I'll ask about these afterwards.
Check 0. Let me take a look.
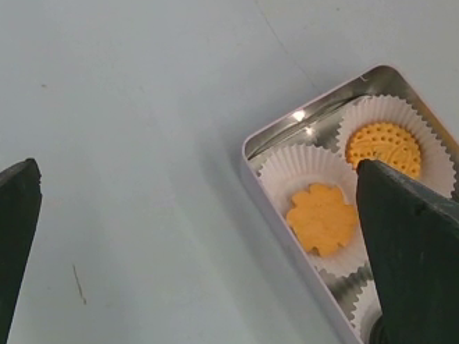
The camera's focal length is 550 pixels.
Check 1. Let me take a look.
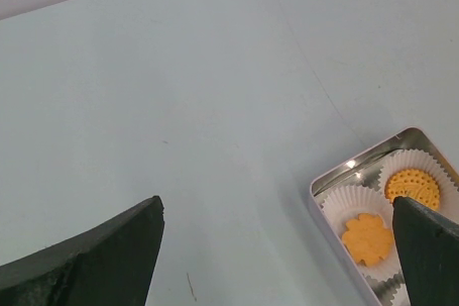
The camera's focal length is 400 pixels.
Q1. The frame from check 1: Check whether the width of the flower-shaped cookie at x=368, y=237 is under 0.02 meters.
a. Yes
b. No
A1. b.

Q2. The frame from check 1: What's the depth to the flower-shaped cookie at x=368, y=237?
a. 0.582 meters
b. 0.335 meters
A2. b.

